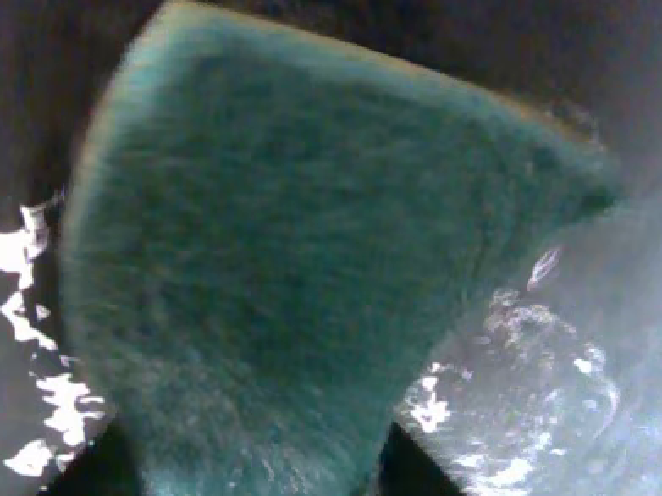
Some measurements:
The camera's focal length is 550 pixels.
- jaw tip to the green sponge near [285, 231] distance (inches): 1.6
